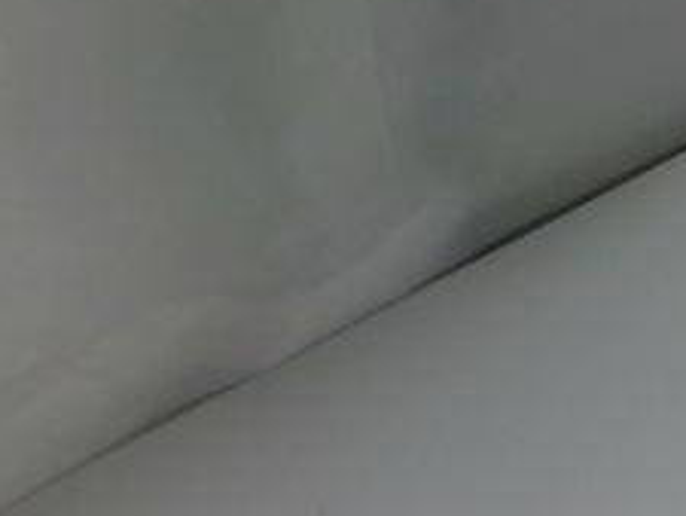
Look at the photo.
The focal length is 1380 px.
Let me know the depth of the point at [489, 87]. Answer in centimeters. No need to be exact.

About 55 cm.

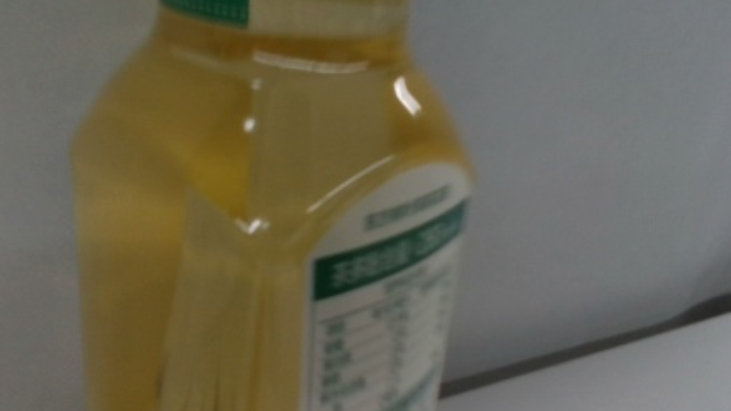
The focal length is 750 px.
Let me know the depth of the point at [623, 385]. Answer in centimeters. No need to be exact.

About 29 cm.

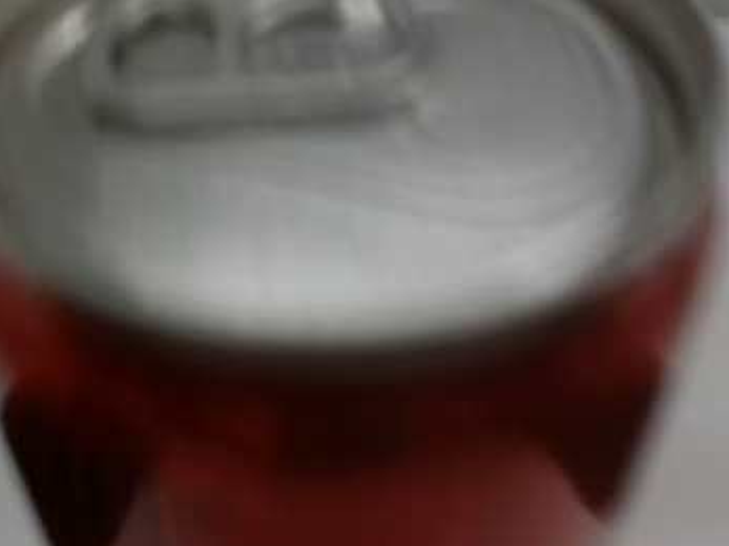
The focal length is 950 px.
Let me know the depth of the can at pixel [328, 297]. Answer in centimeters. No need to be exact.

About 26 cm.

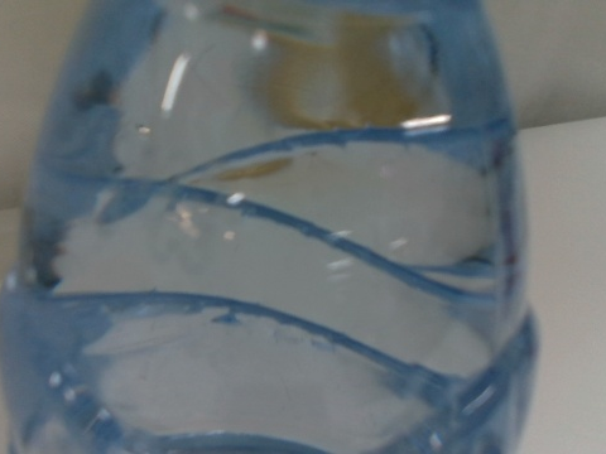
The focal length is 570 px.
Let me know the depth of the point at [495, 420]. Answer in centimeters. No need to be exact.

About 18 cm.

